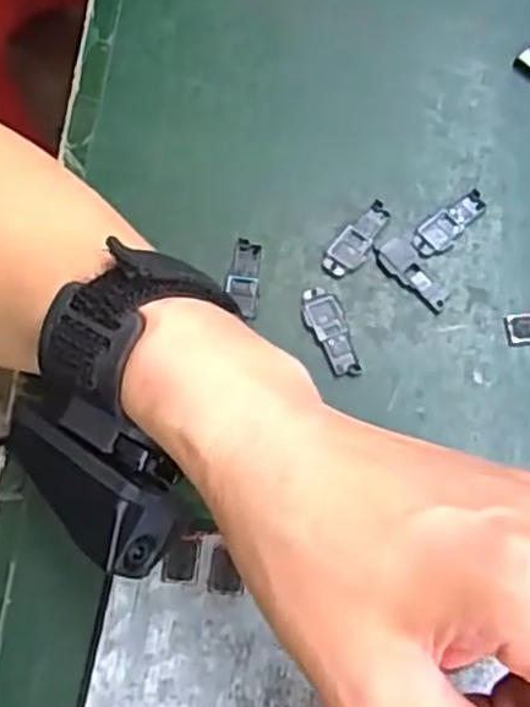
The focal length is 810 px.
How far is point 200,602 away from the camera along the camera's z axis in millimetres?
303

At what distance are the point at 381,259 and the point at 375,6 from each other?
0.464 ft

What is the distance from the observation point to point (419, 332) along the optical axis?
0.337 meters

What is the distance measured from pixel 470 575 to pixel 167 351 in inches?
4.04

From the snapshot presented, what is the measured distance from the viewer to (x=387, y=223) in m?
0.349

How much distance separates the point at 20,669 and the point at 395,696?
6.43 inches

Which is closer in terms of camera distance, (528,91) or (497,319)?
(497,319)

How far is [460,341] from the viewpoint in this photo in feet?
1.101

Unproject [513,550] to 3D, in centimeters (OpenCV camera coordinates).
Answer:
(5.6, 4.3, 18.3)

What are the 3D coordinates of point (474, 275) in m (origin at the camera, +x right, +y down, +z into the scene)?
(0.092, -0.035, 0.344)

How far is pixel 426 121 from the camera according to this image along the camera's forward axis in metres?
0.366

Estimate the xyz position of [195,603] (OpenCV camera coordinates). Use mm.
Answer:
(-24, 87, 303)

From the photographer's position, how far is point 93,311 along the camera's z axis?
0.808 ft

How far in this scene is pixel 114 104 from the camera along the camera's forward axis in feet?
1.221

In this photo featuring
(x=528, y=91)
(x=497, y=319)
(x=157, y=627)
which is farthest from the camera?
(x=528, y=91)

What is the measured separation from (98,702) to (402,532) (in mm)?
155

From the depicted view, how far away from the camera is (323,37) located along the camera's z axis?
0.382m

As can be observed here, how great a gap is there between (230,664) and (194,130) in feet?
0.734

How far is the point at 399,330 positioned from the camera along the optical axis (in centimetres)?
33.8

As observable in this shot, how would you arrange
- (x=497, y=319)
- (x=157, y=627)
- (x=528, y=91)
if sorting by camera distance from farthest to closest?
(x=528, y=91) → (x=497, y=319) → (x=157, y=627)

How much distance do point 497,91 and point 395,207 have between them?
3.34 inches

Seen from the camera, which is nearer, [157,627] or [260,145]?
[157,627]

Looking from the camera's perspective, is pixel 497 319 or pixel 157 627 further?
pixel 497 319
